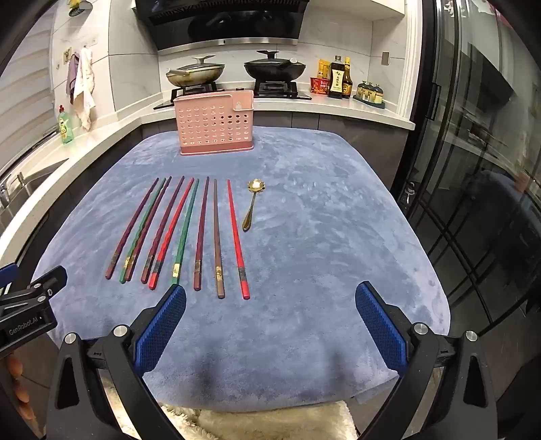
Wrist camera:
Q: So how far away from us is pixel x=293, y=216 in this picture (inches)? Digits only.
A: 12.3
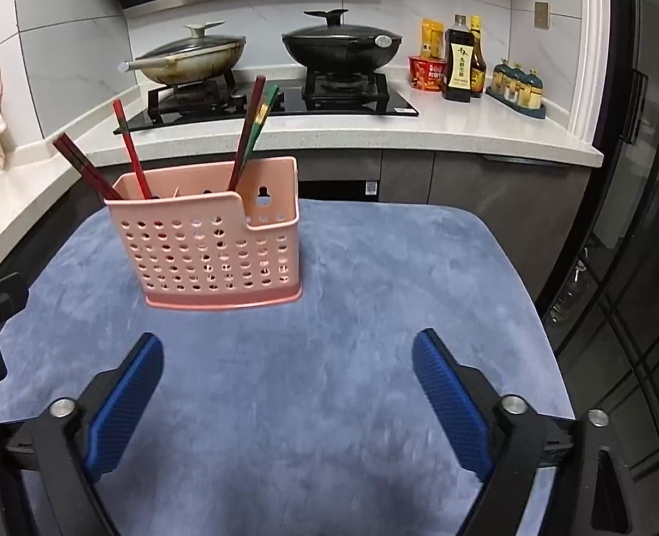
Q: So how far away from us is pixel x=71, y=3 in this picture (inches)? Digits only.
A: 20.0
